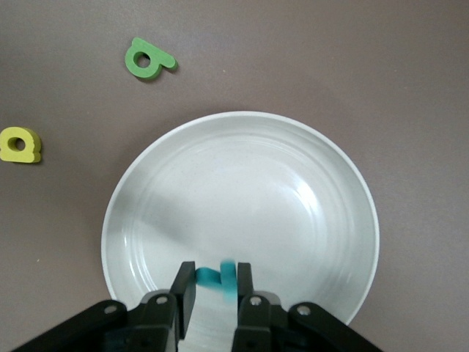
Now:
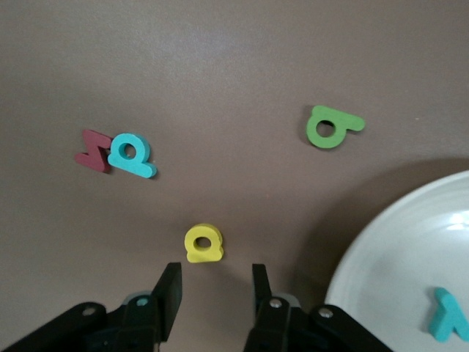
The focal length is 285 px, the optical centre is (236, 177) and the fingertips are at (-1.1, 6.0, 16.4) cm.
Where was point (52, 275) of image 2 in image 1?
out of view
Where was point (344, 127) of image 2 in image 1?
[157, 62]
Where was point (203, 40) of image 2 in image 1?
out of view
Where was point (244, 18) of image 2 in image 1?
out of view
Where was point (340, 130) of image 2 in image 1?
[154, 63]
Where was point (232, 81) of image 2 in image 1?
out of view
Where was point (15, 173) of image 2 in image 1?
out of view
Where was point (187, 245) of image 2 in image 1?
[1, 142]
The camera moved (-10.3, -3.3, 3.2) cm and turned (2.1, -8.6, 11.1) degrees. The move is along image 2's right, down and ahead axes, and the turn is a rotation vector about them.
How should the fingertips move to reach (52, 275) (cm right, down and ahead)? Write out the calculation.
Match in image 1: out of view, so can't triangulate
Depth ≈ 21.0 cm
Right of the camera ≈ -13.8 cm
Down from the camera ≈ 7.3 cm
From the fingertips = (right, down, depth) - fingertips = (-13.8, 7.3, 21.0) - (-1.1, 6.0, 16.4) = (-12.7, 1.3, 4.6) cm
Would closing now pinch that exact spot? no
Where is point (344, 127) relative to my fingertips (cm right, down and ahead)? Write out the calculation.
Match in image 1: (157, 62)
Lens distortion: small
Without the rotation = (157, 62) rotated by (-2.1, 8.6, -11.1) degrees = (184, 90)
Parallax in x = 184 - 344 = -160 px
Pixels from centre = 184 - 236 = -52 px
Depth = (focal length × move right - pixels from centre × move ahead) / parallax = (285 × (-10.3) - (-52) × 3.2) / (-160) = (-2935.5 - (-166.4)) / (-160) = -2769.1 / (-160) = 17.3 cm
Right of the camera = (x - centre x) × depth / focal length = (344 - 236) × 17.3 / 285 = 6.6 cm
Down from the camera = (y - centre y) × depth / focal length = (127 - 177) × 17.3 / 285 = -3.0 cm
From the fingertips = (right, down, depth) - fingertips = (6.6, -3.0, 17.3) - (-1.1, 6.0, 16.4) = (7.7, -9.0, 0.9) cm
Would closing now pinch that exact spot? no
